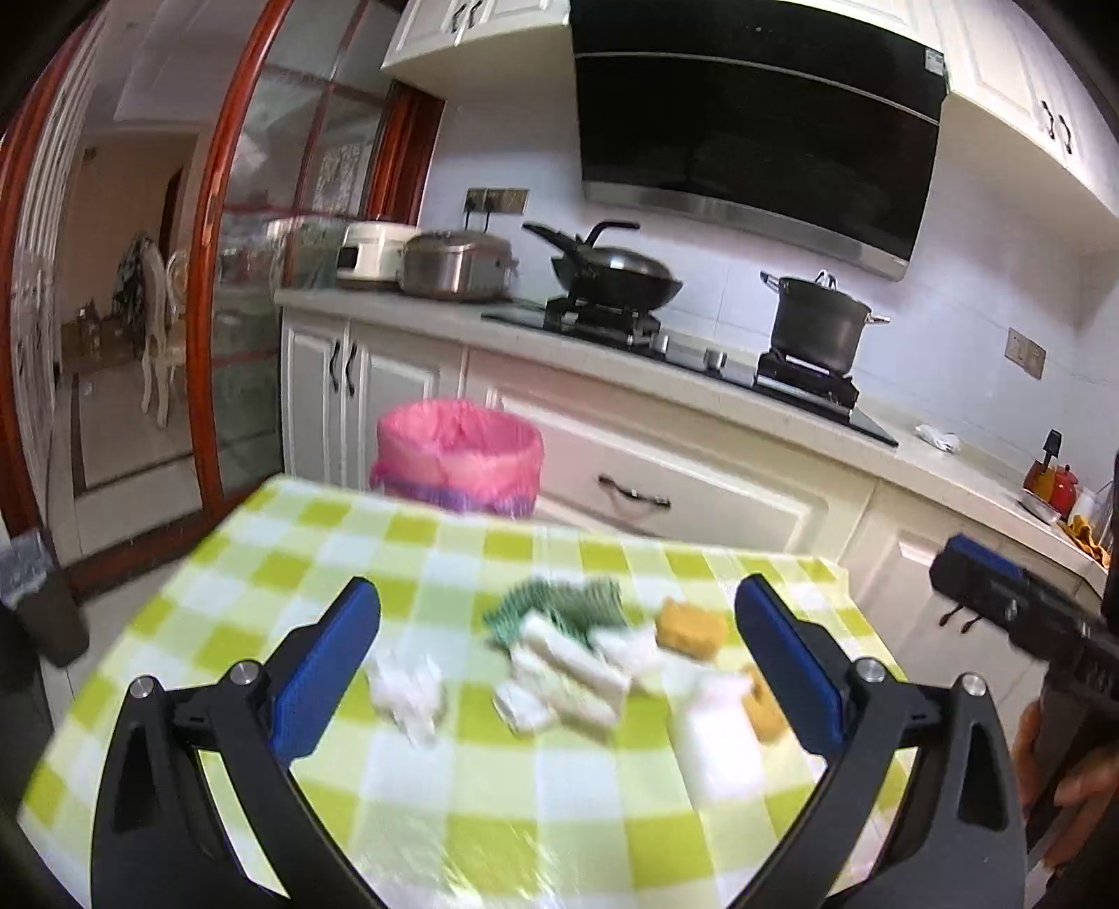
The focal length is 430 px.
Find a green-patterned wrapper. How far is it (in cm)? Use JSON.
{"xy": [560, 612], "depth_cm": 33.4}
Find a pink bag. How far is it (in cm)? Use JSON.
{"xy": [458, 455], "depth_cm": 51.4}
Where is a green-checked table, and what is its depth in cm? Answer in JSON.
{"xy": [231, 595], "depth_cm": 30.1}
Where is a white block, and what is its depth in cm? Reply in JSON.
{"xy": [721, 742], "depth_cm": 24.1}
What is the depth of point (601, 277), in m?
0.800
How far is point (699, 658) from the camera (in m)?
0.357
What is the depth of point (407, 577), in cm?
39.9
